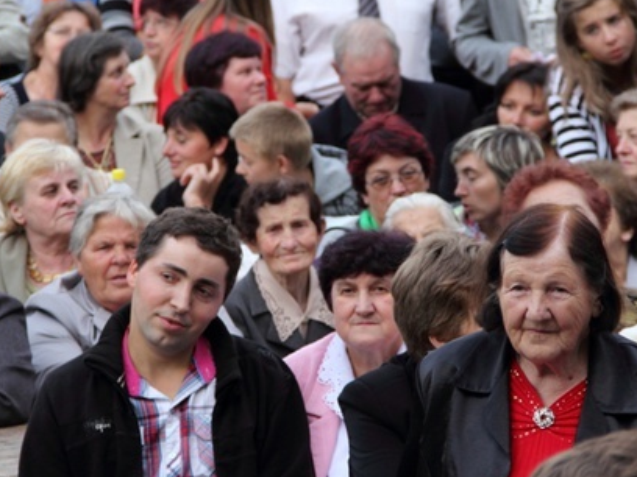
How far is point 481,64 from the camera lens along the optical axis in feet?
59.3

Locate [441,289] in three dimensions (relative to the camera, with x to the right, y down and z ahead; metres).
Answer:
(0.33, 0.14, 10.28)

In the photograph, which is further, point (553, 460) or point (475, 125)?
point (475, 125)

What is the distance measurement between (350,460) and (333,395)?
1.34 metres

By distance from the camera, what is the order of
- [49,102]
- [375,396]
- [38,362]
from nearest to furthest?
[375,396] → [38,362] → [49,102]

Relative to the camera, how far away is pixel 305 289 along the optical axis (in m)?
13.5

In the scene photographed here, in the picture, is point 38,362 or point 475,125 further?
point 475,125

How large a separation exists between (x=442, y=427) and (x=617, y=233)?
4.33 meters

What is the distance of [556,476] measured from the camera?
19.0 ft

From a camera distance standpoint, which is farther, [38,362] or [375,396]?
[38,362]

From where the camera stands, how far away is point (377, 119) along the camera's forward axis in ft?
50.9

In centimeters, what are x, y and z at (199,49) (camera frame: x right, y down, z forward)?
(-54, -86, 1743)

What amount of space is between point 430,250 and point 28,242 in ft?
14.3

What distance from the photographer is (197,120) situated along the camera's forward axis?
16090 mm

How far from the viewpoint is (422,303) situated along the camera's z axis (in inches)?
405

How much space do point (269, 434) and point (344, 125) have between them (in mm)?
6660

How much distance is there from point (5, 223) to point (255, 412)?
13.9 ft

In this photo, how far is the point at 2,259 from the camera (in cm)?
1446

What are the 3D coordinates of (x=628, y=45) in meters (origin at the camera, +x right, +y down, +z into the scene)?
(1.28, -0.79, 15.82)

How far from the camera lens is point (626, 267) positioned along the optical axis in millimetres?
12986

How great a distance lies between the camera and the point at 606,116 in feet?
51.2

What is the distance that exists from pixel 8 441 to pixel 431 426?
3.47 metres

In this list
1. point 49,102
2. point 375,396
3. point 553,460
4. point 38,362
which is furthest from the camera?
point 49,102
